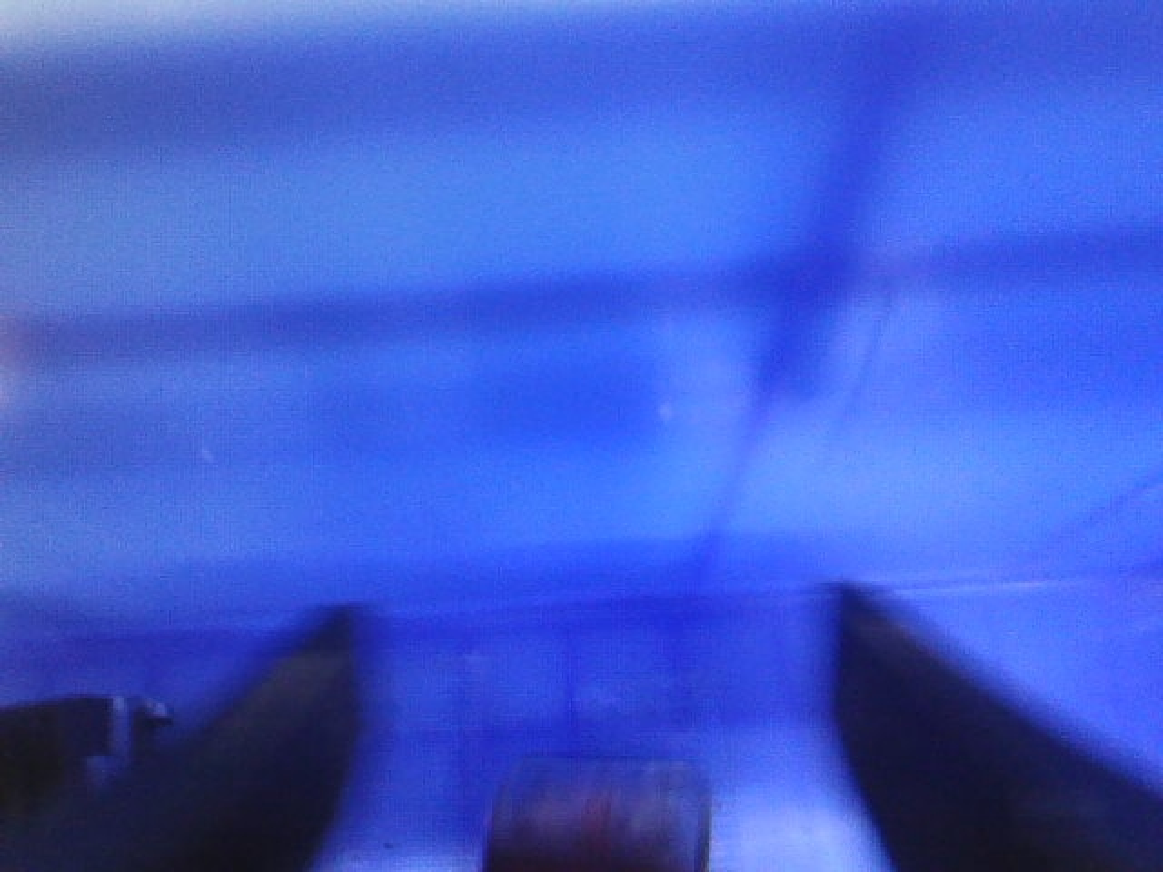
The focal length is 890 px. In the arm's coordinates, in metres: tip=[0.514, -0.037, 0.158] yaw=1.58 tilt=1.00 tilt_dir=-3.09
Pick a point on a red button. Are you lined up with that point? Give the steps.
Red button: pixel (600, 814)
Going straight down, the gripper lands at: (594, 658)
Offset right in the picture ≈ -0.003 m
Offset up in the picture ≈ -0.007 m
Picture right, in the arm's axes = (cos(yaw), sin(yaw)) = (cos(1.58), sin(1.58)) = (-0.009, 1.000)
Picture up, in the arm's axes = (-sin(yaw), cos(yaw)) = (-1.000, -0.009)
Move = offset right × picture right + offset up × picture up = -0.003 × (-0.009, 1.000) + (-0.007) × (-1.000, -0.009) = (0.007, -0.003) m
Target = tip + move = (0.514, -0.037) + (0.007, -0.003) = (0.521, -0.040) m
Length of the move = √(0.007² + (-0.003)²) = 0.008 m
Lined up (within 0.02 m)? 0.008 < 0.02, so yes
